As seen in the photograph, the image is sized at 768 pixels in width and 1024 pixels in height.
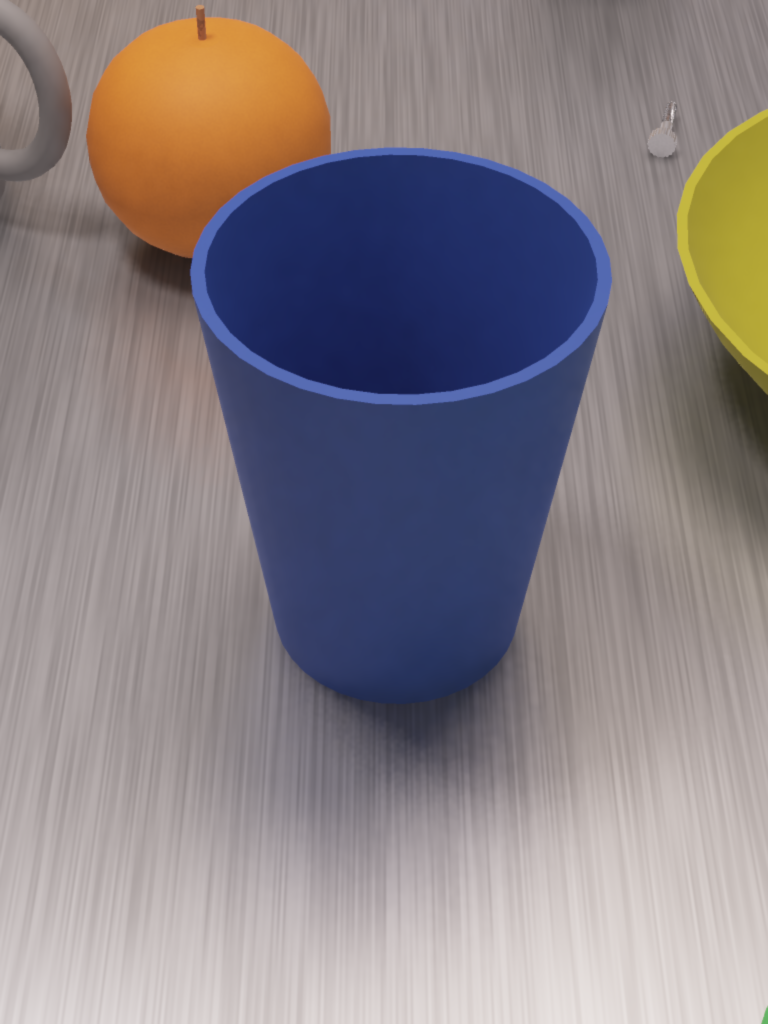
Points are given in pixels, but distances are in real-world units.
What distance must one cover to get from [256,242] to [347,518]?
71 mm

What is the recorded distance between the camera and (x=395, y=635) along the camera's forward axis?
0.401 m

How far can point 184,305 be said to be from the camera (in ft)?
1.755

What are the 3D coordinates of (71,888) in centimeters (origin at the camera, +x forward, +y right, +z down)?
(38.8, -7.0, 8.4)

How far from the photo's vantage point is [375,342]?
16.90 inches

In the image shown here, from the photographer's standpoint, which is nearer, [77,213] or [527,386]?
[527,386]

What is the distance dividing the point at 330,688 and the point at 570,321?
110 mm

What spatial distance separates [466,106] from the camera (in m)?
0.616

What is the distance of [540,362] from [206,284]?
0.242 feet

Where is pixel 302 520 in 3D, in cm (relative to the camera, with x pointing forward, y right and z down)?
(37.7, -1.8, 0.2)

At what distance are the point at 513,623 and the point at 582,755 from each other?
3.7 centimetres

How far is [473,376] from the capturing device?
1.409 feet

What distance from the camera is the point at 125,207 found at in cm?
52.1

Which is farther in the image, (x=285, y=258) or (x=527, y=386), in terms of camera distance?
(x=285, y=258)

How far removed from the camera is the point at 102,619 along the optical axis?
0.444 m

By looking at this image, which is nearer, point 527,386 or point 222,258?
point 527,386

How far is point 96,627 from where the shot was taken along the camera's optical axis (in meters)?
0.442

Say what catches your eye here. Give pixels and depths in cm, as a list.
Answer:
- bolt (664, 134): 58.7 cm
